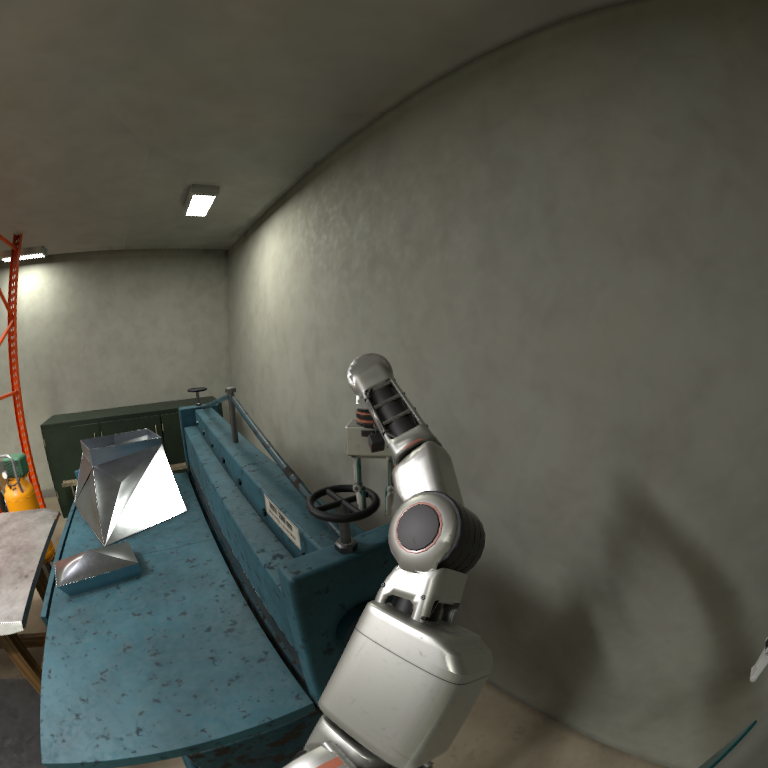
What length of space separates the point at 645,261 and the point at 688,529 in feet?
2.660

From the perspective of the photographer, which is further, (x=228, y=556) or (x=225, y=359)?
(x=225, y=359)

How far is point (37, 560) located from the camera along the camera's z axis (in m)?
0.890

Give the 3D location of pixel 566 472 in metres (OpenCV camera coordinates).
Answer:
(0.621, 0.301, 1.039)

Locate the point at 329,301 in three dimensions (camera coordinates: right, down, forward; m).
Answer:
(-0.346, -0.524, 2.137)

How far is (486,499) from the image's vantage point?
4.339 ft

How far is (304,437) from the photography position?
2641 mm

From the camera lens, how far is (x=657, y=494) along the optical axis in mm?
781

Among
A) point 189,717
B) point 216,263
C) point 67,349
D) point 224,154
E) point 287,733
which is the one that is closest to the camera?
point 189,717

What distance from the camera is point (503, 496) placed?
1.255 meters

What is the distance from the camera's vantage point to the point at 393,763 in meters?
0.188

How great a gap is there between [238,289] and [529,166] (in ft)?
12.063

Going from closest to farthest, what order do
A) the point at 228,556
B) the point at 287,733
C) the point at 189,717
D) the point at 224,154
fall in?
the point at 189,717 → the point at 287,733 → the point at 228,556 → the point at 224,154

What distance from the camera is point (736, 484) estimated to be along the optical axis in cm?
57.4

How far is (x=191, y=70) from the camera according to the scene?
36.70 inches

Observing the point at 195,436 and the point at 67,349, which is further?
the point at 67,349

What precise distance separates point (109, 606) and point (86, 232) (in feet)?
11.793

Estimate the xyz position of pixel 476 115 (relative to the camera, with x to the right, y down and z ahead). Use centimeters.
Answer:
(38.7, -112.3, 110.7)

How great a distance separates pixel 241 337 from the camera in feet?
12.607

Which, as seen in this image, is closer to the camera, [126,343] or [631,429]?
[631,429]

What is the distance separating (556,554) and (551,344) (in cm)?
76.9

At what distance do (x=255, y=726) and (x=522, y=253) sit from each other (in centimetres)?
168.7

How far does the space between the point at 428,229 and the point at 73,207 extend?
3.030m
